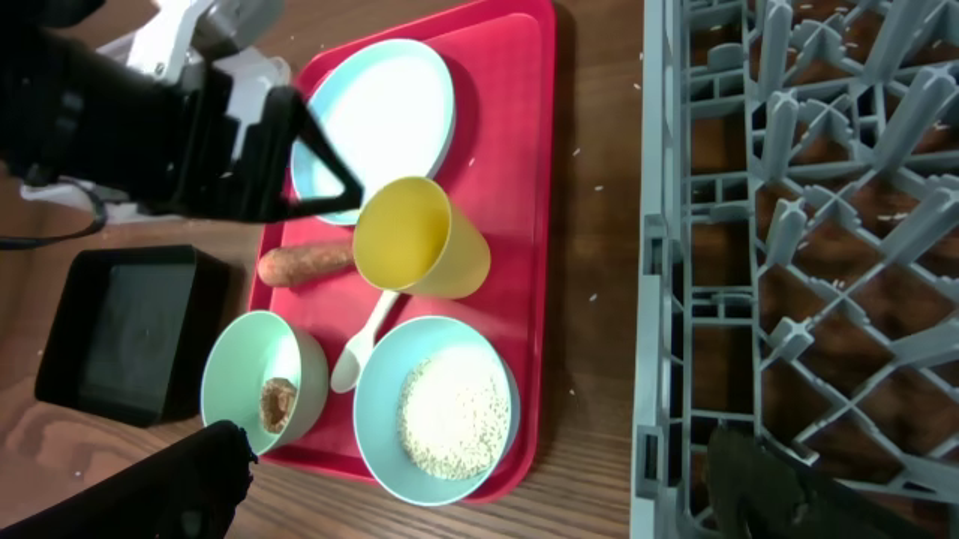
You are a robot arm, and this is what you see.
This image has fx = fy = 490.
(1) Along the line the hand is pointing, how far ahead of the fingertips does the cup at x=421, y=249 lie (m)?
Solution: 0.26m
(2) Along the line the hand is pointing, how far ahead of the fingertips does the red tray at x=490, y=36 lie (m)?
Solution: 0.40m
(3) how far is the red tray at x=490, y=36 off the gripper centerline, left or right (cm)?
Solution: right by 1cm
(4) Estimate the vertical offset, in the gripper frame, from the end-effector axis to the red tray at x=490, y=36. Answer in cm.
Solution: up by 8cm
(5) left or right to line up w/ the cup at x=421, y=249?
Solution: left
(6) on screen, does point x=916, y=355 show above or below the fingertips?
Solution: above
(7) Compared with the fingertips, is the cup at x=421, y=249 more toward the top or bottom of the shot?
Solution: top
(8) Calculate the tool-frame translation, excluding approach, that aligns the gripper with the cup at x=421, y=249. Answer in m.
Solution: left by 0.04m / down by 0.06m
